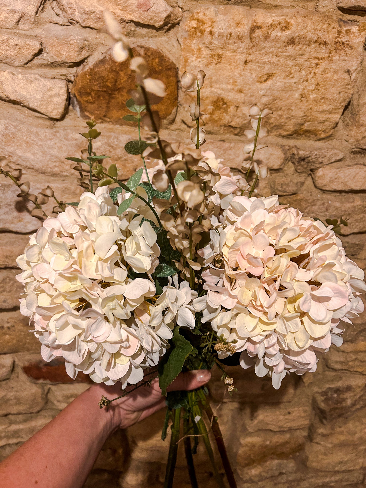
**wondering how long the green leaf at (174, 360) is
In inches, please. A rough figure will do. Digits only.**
3

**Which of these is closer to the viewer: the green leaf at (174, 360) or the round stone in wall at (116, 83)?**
green leaf

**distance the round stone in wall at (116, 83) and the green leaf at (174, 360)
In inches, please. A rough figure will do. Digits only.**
19

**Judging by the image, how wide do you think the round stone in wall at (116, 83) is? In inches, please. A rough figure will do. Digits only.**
7

